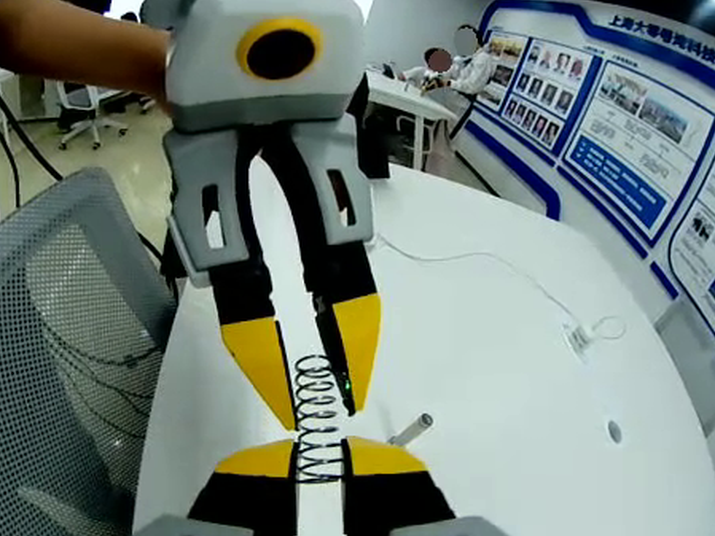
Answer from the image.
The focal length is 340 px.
Quick one: how much further out is the spot at pixel column 137, row 202 than the spot at pixel column 282, row 387? Answer in a sentence.
The gap is 145 centimeters.
Camera distance of the spot at pixel column 539, row 198? Tell me briefly.
About 271 centimeters.
How much farther away does the spot at pixel column 405, row 237 sit than the spot at pixel column 80, row 504? Tell me briefly.
Approximately 40 centimeters.
Distance from the spot at pixel column 296, row 328 to the spot at pixel column 80, row 504? Tell me briefly.
Looks like 27 centimeters.
what depth is the spot at pixel column 296, row 328 at
Answer in a sentence.
The spot at pixel column 296, row 328 sits about 34 centimeters away.
What is the distance between the camera and the spot at pixel column 367, row 204? Tell me briefly.
Estimated at 14 centimeters.
